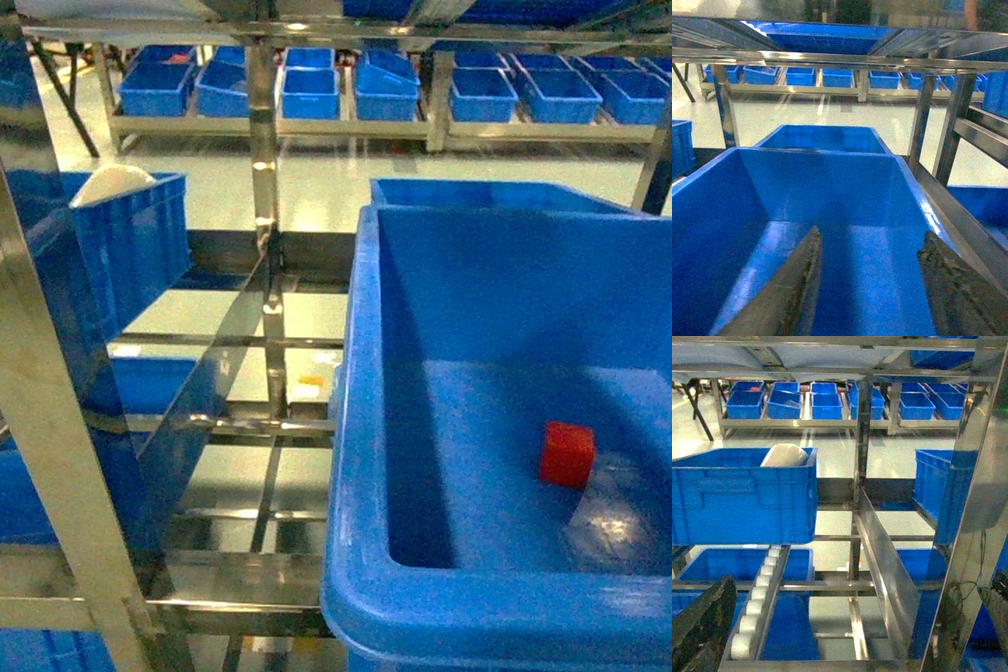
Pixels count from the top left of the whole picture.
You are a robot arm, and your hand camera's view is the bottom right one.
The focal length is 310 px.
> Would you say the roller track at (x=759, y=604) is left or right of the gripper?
left
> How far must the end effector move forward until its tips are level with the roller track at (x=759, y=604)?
around 24.3 centimeters
